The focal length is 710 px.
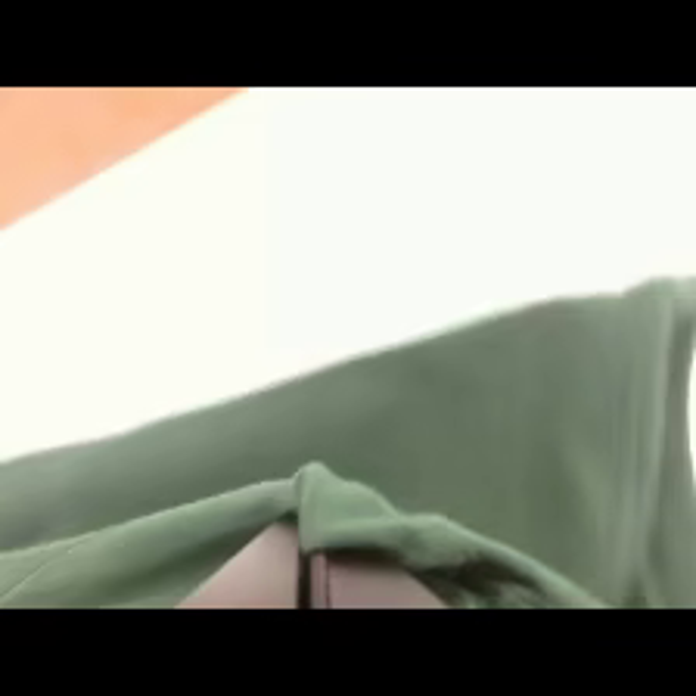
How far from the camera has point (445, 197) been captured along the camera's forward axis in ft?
0.953

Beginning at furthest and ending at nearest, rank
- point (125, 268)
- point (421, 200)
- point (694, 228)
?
point (125, 268)
point (421, 200)
point (694, 228)

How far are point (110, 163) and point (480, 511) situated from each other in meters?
0.283

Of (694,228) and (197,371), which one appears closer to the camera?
(694,228)

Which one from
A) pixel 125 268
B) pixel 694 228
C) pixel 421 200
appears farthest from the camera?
pixel 125 268

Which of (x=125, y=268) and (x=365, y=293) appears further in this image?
(x=125, y=268)

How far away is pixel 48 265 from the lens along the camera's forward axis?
1.361 ft

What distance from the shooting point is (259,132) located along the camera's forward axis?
0.350 m

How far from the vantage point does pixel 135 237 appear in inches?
15.01

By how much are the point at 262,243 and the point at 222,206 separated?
35mm

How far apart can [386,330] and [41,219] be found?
24.3 centimetres

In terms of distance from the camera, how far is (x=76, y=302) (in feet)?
1.300

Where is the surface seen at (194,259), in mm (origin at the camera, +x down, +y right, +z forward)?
(-64, -54, 355)

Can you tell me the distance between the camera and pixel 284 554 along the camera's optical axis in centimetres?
15.7

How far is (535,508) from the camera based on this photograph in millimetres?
246

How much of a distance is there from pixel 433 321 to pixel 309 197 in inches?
3.50

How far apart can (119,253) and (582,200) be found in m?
0.236

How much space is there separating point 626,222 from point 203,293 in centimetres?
18.9

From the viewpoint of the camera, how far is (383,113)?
31.4 cm

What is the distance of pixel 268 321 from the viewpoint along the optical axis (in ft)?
1.063

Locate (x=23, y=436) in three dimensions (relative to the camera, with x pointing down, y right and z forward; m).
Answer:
(0.027, -0.154, 0.396)

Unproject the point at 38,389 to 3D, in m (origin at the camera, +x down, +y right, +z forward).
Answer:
(0.001, -0.147, 0.399)

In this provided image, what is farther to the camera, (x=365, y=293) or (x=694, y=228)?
(x=365, y=293)
